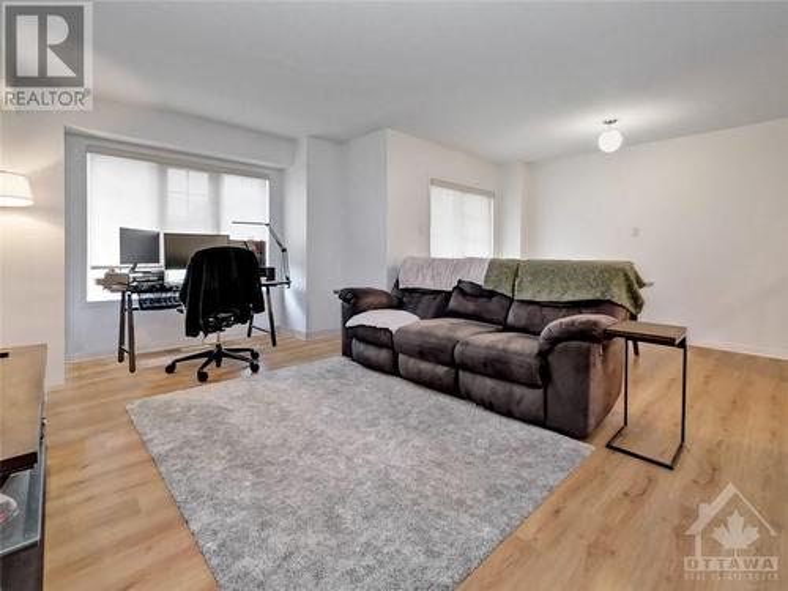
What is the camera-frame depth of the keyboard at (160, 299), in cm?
345.8
